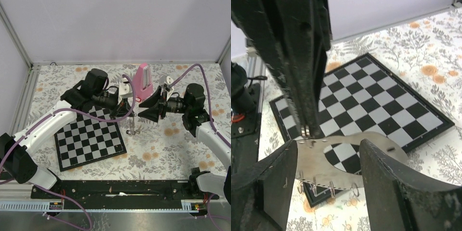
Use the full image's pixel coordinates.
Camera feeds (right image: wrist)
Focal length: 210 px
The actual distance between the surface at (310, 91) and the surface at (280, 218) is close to 3.4 in.
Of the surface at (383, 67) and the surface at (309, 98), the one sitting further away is the surface at (383, 67).
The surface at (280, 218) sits 3.9 in from the camera.
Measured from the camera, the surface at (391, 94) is 19.4 in away.
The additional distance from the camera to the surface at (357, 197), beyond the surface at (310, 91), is 9.1 in.
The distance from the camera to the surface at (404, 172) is 3.5 in.
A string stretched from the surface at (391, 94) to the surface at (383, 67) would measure 4.0 in.
